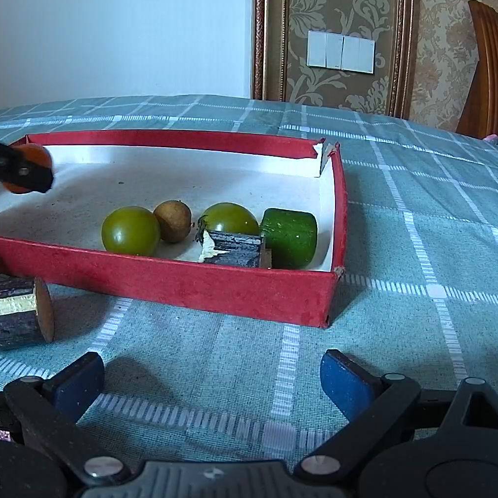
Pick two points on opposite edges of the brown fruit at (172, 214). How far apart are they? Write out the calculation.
True size ≈ 2.8 cm
Edges: (168, 200), (181, 242)
Size in pixels = sqrt((181 - 168)^2 + (242 - 200)^2) = 44 px
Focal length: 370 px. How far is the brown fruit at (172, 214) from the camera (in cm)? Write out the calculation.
Depth = focal length * true size / size in pixels = 370 * 2.8 / 44 = 23.5 cm
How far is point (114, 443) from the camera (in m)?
0.130
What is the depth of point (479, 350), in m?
0.160
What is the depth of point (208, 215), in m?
0.210
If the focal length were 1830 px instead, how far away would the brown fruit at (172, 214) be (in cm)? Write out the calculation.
Depth = focal length * true size / size in pixels = 1830 * 2.8 / 44 = 116.5 cm
